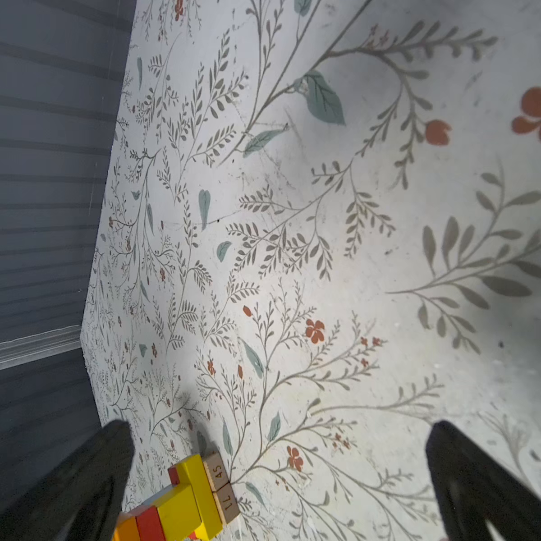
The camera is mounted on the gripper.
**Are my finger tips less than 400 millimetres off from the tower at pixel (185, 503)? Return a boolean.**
True

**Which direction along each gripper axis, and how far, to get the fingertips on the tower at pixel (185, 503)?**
Left: 77 millimetres, then down: 196 millimetres, then forward: 82 millimetres

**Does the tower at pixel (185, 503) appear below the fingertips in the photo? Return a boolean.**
True

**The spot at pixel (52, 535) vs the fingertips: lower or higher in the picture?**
Lower

